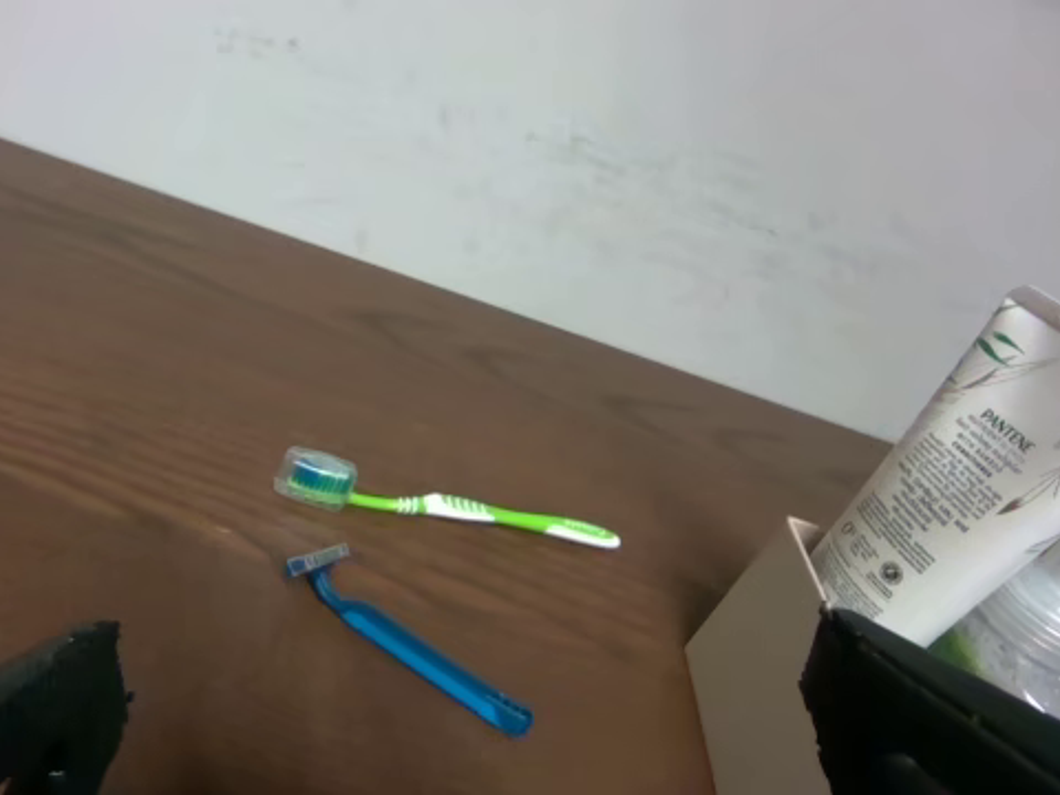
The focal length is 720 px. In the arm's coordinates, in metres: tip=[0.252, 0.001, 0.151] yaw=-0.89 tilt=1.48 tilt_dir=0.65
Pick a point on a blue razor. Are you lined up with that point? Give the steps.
Blue razor: pixel (486, 703)
Where the gripper would land if it went straight down: below the image
Offset right in the image: about 0.073 m
Offset up in the image: about 0.112 m
Image right, in the arm's axes = (cos(yaw), sin(yaw)) = (cos(-0.89), sin(-0.89)) = (0.629, -0.777)
Image up, in the arm's axes = (-sin(yaw), cos(yaw)) = (0.777, 0.629)
Move = offset right * image right + offset up * image up = 0.073 * (0.629, -0.777) + 0.112 * (0.777, 0.629) = (0.133, 0.014) m
Goal = tip + move = (0.252, 0.001) + (0.133, 0.014) = (0.385, 0.015) m
Length of the move = sqrt(0.133^2 + 0.014^2) = 0.134 m
Lined up (within 0.02 m)? 0.134 >= 0.02, so no
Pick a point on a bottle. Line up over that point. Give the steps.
Bottle: pixel (1036, 637)
Where the gripper would land if it went straight down: below the image
Offset right in the image: about 0.230 m
Offset up in the image: about 0.103 m
Image right, in the arm's axes = (cos(yaw), sin(yaw)) = (cos(-0.89), sin(-0.89)) = (0.629, -0.777)
Image up, in the arm's axes = (-sin(yaw), cos(yaw)) = (0.777, 0.629)
Move = offset right * image right + offset up * image up = 0.230 * (0.629, -0.777) + 0.103 * (0.777, 0.629) = (0.225, -0.114) m
Goal = tip + move = (0.252, 0.001) + (0.225, -0.114) = (0.477, -0.113) m
Length of the move = sqrt(0.225^2 + (-0.114)^2) = 0.252 m
Lined up before the move (within 0.02 m)? 0.252 >= 0.02, so no
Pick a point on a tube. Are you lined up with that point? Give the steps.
Tube: pixel (1023, 449)
Where the gripper would land if it went straight down: below the image
Offset right in the image: about 0.193 m
Offset up in the image: about 0.125 m
Image right, in the arm's axes = (cos(yaw), sin(yaw)) = (cos(-0.89), sin(-0.89)) = (0.629, -0.777)
Image up, in the arm's axes = (-sin(yaw), cos(yaw)) = (0.777, 0.629)
Move = offset right * image right + offset up * image up = 0.193 * (0.629, -0.777) + 0.125 * (0.777, 0.629) = (0.219, -0.071) m
Goal = tip + move = (0.252, 0.001) + (0.219, -0.071) = (0.471, -0.070) m
Length of the move = sqrt(0.219^2 + (-0.071)^2) = 0.230 m
Lined up (within 0.02 m)? 0.230 >= 0.02, so no
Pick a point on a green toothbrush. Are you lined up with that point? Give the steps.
Green toothbrush: pixel (316, 478)
Where the gripper would land if it went straight down: below the image
Offset right in the image: about -0.014 m
Offset up in the image: about 0.207 m
Image right, in the arm's axes = (cos(yaw), sin(yaw)) = (cos(-0.89), sin(-0.89)) = (0.629, -0.777)
Image up, in the arm's axes = (-sin(yaw), cos(yaw)) = (0.777, 0.629)
Move = offset right * image right + offset up * image up = -0.014 * (0.629, -0.777) + 0.207 * (0.777, 0.629) = (0.152, 0.141) m
Goal = tip + move = (0.252, 0.001) + (0.152, 0.141) = (0.404, 0.142) m
Length of the move = sqrt(0.152^2 + 0.141^2) = 0.207 m
Lined up (within 0.02 m)? 0.207 >= 0.02, so no
